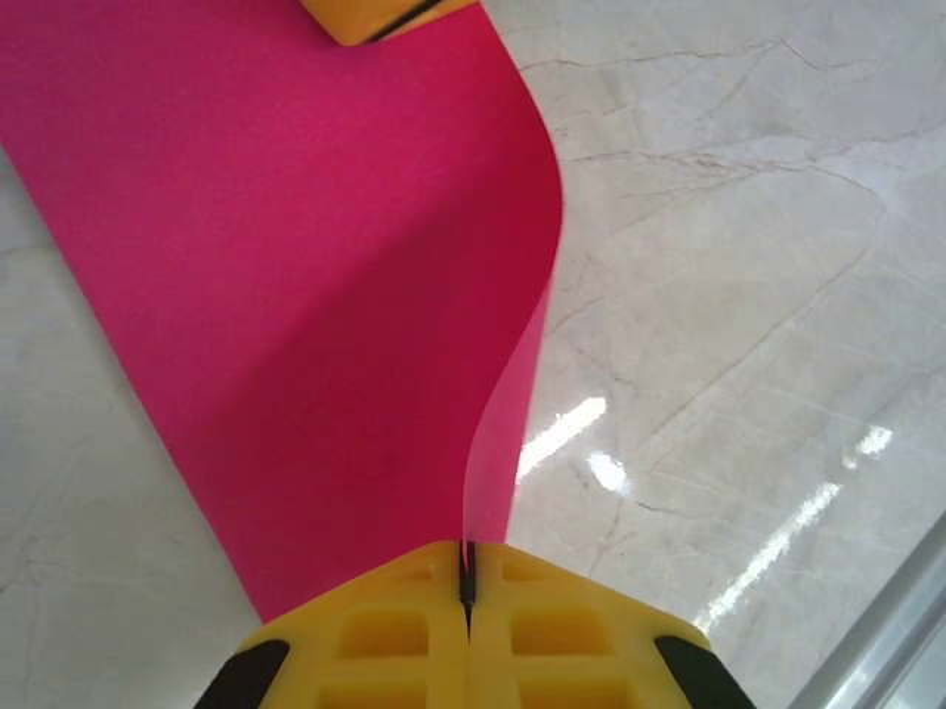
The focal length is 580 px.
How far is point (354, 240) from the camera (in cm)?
11.9
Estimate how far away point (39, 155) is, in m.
0.099
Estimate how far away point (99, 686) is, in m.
0.103
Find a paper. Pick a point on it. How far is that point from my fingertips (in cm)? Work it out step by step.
Where the fingertips would meet: at (469, 575), depth ≈ 9.3 cm
Paper: at (303, 228), depth ≈ 11.5 cm
Forward = object depth − fingertip depth = 11.5 − 9.3 = 2.2 cm
Right of the fingertips ≈ -3.3 cm
Down from the fingertips ≈ -6.1 cm
Distance = √(forward² + right² + down²) = √(2.2² + (-3.3)² + (-6.1)²) = 7.3 cm
